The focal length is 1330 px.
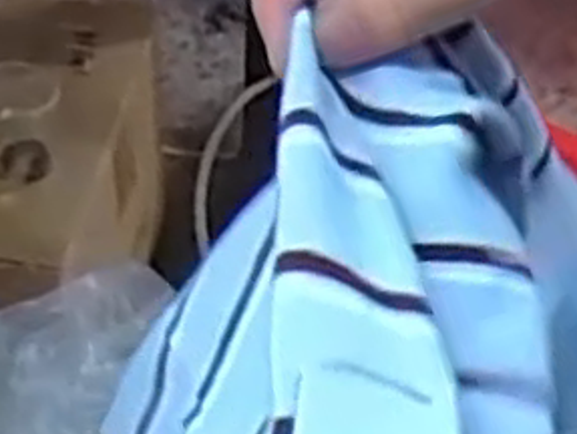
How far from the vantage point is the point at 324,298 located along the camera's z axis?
255 mm

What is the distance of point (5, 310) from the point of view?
0.995m

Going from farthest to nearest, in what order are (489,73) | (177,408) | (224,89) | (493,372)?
(224,89)
(177,408)
(489,73)
(493,372)

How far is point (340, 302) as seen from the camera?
0.838 feet

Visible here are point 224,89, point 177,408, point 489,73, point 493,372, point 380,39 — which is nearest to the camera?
point 493,372

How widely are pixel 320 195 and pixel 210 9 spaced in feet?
4.579

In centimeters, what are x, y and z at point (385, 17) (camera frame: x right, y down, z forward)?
(2.3, -4.8, 32.3)

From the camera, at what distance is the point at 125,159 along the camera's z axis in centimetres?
106.4

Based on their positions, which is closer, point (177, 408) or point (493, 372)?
point (493, 372)

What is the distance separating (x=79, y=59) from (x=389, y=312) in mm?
924

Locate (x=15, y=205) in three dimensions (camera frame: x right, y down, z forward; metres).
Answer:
(-0.206, -0.008, 0.996)

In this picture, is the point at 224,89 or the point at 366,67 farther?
the point at 224,89

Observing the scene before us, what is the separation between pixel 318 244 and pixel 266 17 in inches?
3.46

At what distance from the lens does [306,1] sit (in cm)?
32.1

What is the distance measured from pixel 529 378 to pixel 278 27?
109 millimetres

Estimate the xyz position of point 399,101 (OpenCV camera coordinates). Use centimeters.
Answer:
(2.6, -2.7, 32.1)

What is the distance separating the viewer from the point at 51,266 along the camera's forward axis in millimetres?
980

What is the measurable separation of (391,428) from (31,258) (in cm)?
77.0

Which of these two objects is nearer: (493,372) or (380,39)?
(493,372)

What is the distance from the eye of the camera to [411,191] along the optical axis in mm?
300

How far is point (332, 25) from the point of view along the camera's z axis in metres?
0.321

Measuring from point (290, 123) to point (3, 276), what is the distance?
732 mm

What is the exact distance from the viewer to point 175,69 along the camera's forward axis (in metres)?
1.590
